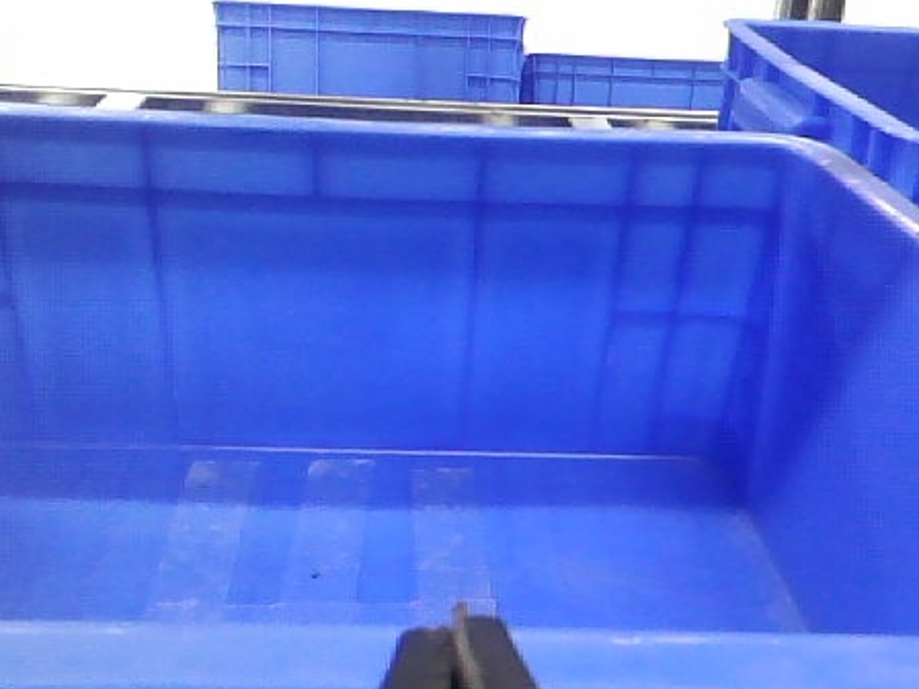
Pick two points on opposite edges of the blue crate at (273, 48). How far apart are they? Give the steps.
Real size ≈ 42.4 cm
Edges: (220, 45), (521, 60)
Size in pixels = √((521 − 220)² + (60 − 45)²) = 301 px
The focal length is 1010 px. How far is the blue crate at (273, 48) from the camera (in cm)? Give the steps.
Depth = focal length × real size / size in pixels = 1010 × 42.4 / 301 = 142.3 cm
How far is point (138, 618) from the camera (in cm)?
39.3
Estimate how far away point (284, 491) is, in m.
0.466
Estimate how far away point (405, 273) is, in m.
0.447
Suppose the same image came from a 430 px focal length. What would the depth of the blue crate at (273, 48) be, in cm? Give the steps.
Depth = focal length × real size / size in pixels = 430 × 42.4 / 301 = 60.6 cm
